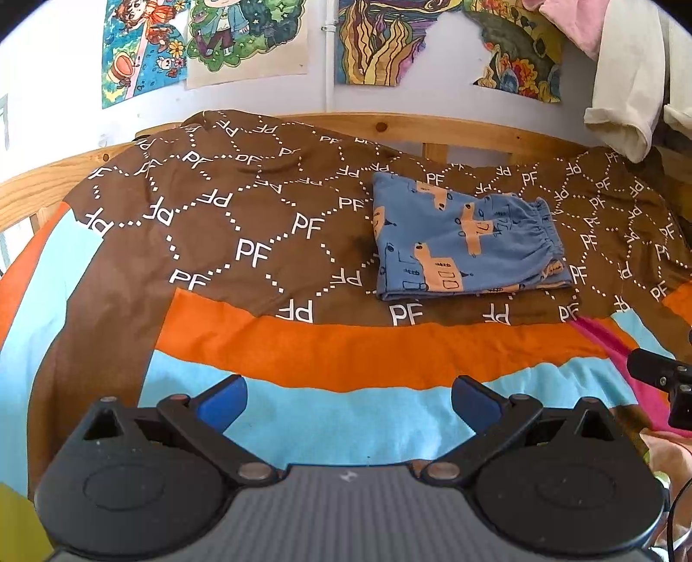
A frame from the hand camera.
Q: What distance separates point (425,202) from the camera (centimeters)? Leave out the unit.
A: 37.2
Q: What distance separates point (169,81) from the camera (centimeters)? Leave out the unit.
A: 50.2
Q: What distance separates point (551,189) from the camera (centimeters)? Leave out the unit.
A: 49.8
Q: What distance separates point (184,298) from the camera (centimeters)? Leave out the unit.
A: 22.8
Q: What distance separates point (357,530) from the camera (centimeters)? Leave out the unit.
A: 4.4
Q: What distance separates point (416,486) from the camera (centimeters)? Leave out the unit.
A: 5.5
